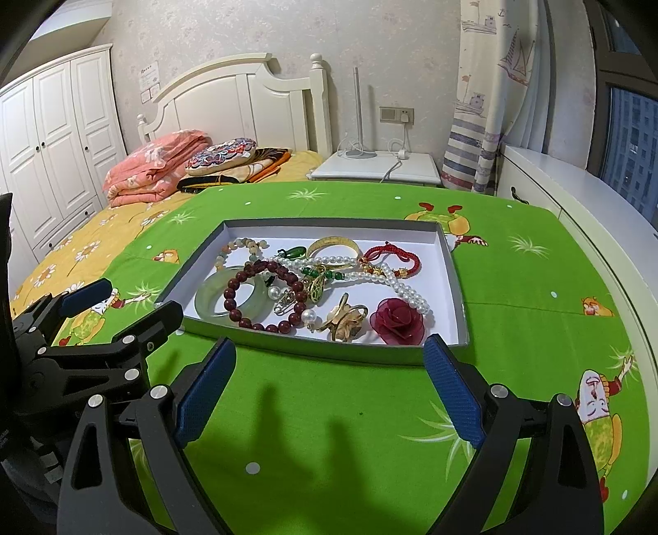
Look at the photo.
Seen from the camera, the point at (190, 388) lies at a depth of 7.1 centimeters.
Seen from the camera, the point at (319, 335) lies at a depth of 21.6 centimeters.
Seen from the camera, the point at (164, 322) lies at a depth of 12.4 centimeters.
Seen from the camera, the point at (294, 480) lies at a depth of 12.6 centimeters.
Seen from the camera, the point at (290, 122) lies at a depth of 120.5 centimeters.
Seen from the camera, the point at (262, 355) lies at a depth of 20.5 centimeters.
